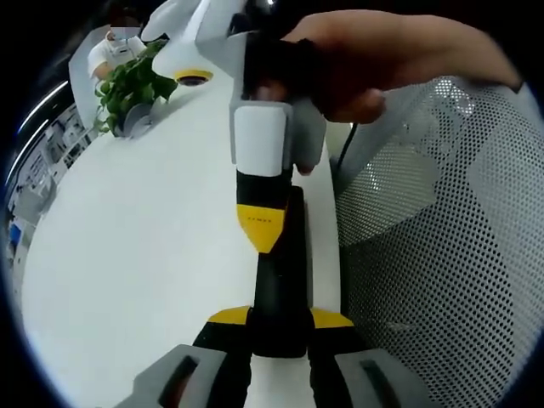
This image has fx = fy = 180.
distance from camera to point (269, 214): 9.1 cm
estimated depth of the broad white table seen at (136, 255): 14.7 cm
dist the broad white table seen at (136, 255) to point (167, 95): 56.5 cm
